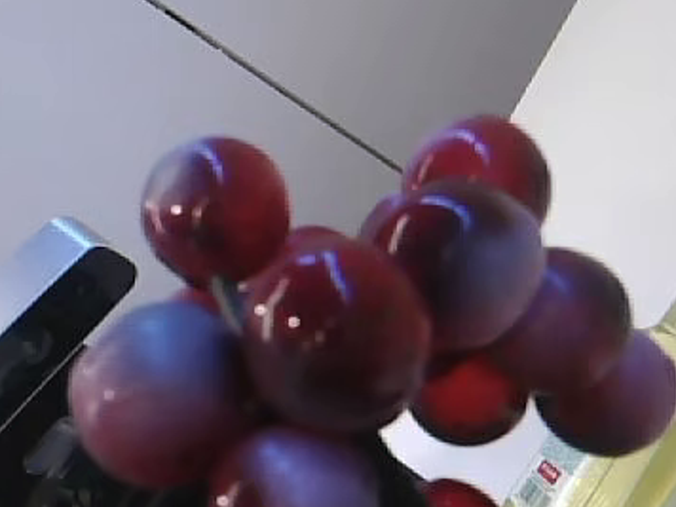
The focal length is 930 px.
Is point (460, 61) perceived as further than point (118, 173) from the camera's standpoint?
Yes

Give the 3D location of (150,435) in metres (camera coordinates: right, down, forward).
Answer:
(-0.018, 0.018, 0.090)

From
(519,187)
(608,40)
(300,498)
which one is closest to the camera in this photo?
(300,498)

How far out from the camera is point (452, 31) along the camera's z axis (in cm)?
132.5

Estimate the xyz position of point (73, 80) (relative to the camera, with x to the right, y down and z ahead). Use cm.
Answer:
(-32.7, -21.4, 114.0)

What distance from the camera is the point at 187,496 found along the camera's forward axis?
0.096 m

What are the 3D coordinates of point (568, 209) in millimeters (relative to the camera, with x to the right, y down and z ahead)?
(186, -35, 767)

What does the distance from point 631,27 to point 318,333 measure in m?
0.808

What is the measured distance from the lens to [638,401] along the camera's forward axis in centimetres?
12.5

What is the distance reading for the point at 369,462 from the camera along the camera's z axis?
0.317ft

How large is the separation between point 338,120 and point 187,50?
0.229 meters

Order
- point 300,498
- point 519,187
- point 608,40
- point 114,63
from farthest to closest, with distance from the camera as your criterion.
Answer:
point 114,63, point 608,40, point 519,187, point 300,498

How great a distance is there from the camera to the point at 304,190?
1.269 meters

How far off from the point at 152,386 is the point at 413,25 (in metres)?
1.257

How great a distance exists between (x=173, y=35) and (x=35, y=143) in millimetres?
221

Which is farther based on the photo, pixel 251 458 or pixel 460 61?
pixel 460 61

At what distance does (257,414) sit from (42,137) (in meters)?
1.117

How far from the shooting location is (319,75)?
1254mm

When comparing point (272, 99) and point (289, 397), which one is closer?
point (289, 397)

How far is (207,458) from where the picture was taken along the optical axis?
94 millimetres

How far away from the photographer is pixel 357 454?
0.309 ft

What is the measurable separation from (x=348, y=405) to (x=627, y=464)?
490 millimetres

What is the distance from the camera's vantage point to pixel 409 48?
1300mm
